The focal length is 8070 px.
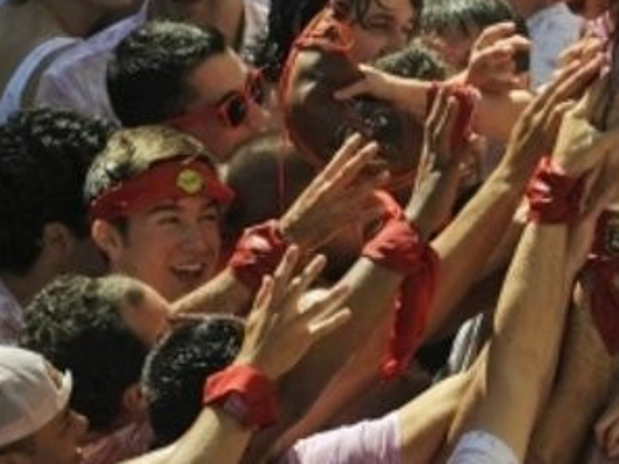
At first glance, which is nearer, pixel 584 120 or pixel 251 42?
pixel 584 120

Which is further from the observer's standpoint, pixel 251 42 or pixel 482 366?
pixel 251 42

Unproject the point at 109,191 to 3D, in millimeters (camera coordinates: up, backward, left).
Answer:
(92, -18278, 452)

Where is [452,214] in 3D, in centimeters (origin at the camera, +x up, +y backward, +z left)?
(4, -1806, -32)

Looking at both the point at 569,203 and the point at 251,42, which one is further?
the point at 251,42

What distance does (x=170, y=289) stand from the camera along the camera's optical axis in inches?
723

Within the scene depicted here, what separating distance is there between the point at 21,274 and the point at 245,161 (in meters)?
0.61

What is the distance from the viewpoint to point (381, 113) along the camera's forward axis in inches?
699

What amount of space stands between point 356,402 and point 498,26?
3.04 feet

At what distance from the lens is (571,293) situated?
17.1 meters

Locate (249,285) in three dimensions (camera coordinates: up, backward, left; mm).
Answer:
(-116, -17599, 130)

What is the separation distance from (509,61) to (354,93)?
348mm

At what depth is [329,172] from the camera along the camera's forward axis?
682 inches

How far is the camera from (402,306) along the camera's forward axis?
1709 cm

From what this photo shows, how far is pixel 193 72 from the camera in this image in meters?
19.3

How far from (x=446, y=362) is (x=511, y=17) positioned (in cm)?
138

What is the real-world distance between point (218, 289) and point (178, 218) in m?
0.62

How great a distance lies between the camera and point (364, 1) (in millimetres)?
18973

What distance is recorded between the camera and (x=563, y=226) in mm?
16915

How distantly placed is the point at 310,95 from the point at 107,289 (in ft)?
3.23

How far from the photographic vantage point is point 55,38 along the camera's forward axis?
21.4m
